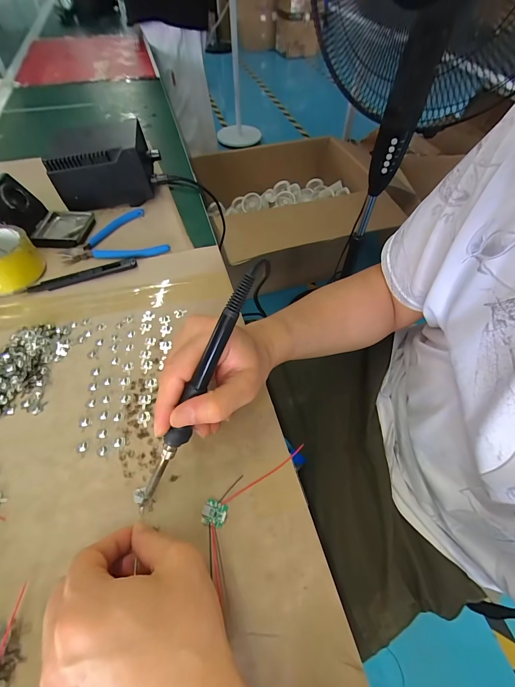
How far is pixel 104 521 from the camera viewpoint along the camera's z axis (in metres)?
0.246

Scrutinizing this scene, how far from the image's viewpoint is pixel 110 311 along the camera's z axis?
1.223 ft

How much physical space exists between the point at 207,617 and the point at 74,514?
0.502ft

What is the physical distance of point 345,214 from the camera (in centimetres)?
110.8

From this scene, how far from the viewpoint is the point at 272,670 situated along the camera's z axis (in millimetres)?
199

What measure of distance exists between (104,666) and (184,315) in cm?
29.7

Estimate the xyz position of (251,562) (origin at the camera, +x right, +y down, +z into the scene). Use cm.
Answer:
(-0.5, 17.1, 23.3)

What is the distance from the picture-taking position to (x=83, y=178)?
1.486 feet

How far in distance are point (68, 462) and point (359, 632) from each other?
1.162 feet

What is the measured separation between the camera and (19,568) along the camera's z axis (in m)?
0.228

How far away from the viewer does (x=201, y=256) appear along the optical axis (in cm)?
42.8

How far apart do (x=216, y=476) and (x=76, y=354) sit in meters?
0.210

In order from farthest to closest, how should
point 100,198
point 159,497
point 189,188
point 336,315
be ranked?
point 189,188 > point 100,198 > point 336,315 > point 159,497

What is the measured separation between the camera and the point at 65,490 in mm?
258

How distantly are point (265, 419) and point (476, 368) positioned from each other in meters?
0.199

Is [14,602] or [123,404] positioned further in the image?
[123,404]

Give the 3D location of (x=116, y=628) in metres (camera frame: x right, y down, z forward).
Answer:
(-0.069, 0.140, 0.146)

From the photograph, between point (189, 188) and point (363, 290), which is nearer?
point (363, 290)

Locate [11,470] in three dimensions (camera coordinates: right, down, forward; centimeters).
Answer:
(-22.0, 11.4, 26.6)

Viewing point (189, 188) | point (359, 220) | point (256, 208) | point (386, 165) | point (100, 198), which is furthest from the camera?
point (256, 208)

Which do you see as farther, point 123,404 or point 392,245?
point 392,245

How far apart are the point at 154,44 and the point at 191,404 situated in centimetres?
156.7

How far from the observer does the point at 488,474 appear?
258 mm
